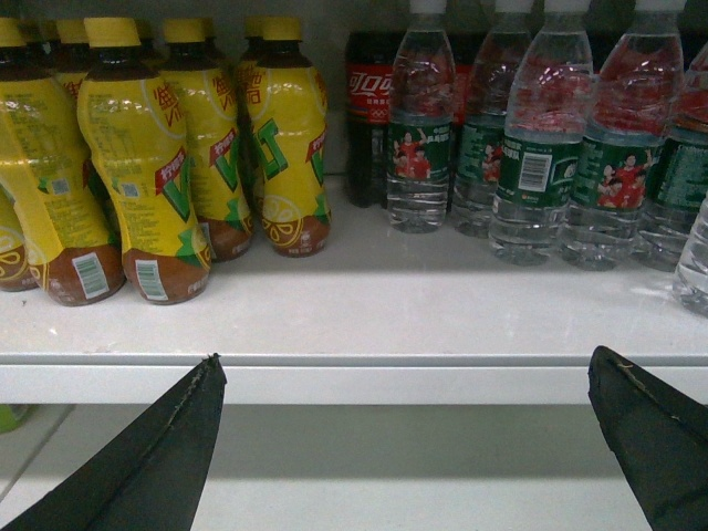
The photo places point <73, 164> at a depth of 31.6 cm.
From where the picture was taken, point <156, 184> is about 31.0 cm away.
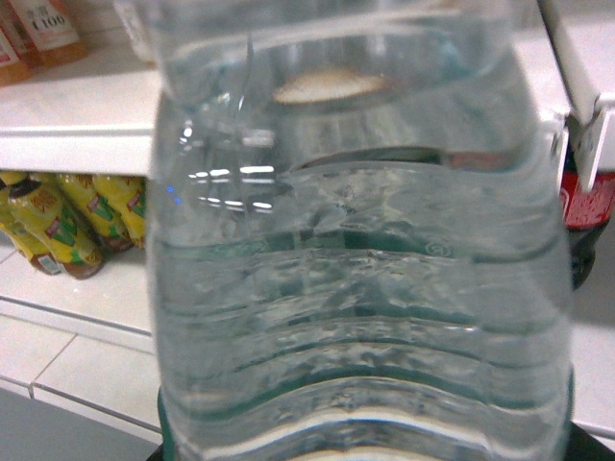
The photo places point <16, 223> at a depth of 60.3 cm.
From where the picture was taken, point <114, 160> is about 27.8 cm away.
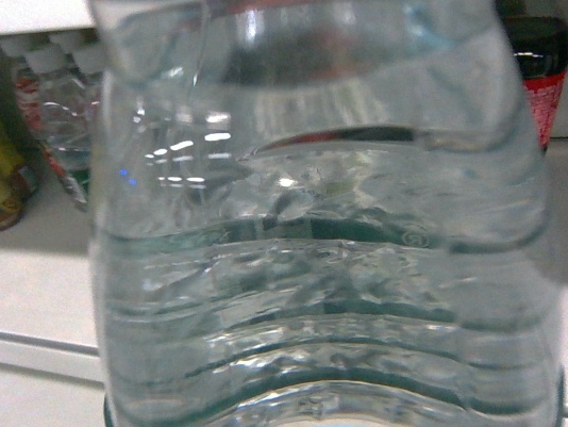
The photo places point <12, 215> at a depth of 56.4 cm.
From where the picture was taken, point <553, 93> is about 30.6 cm away.
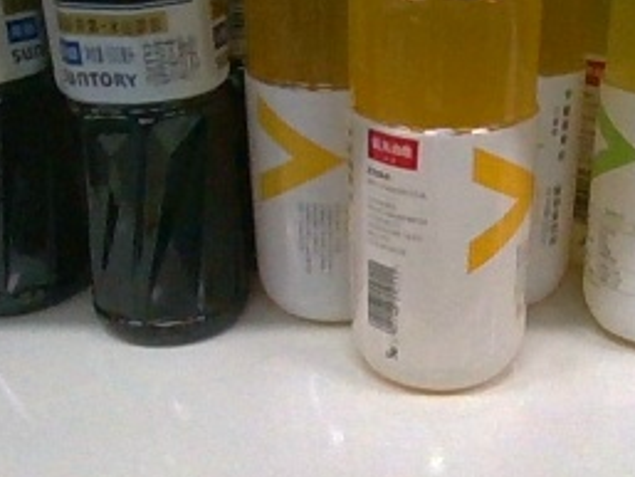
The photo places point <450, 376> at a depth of 35.1 cm.
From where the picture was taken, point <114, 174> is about 37.0 cm away.
